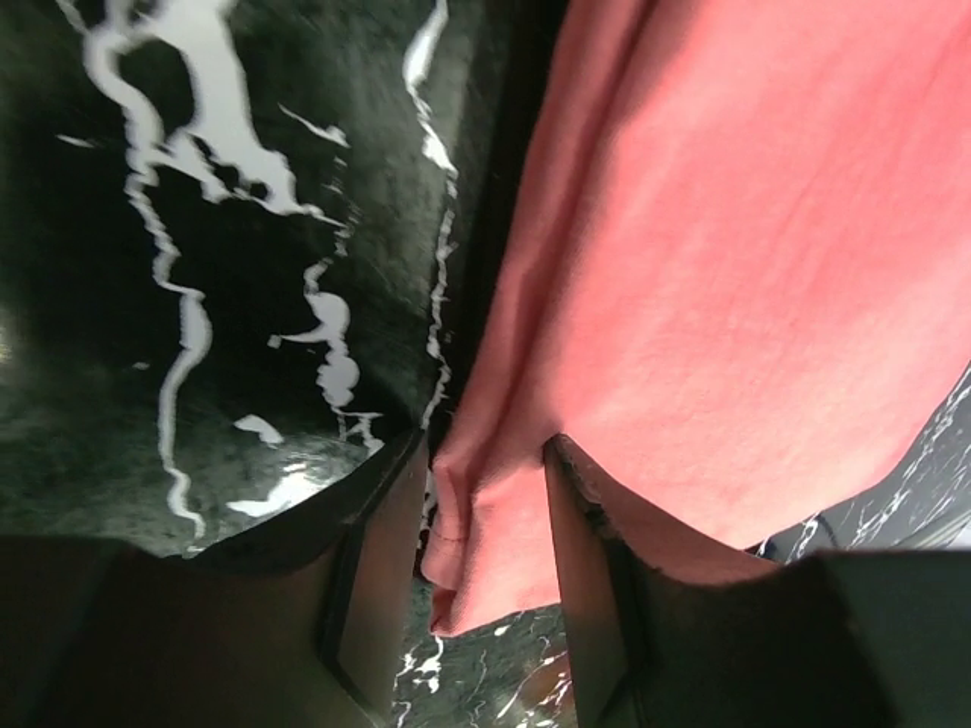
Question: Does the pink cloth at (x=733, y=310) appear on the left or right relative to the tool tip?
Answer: Right, that's it.

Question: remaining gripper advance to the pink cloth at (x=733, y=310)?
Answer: 0.026 metres along the approach axis.

